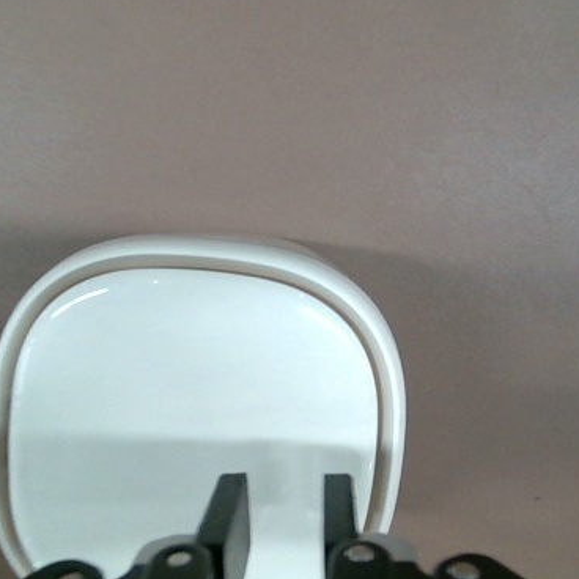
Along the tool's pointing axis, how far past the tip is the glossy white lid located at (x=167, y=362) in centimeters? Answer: approximately 2.8 centimeters
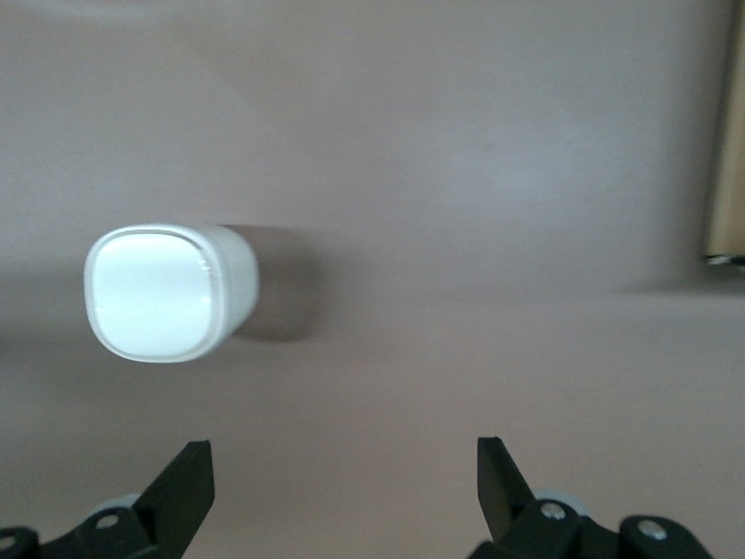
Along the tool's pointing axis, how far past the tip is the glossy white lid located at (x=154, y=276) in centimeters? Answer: approximately 25.5 centimeters
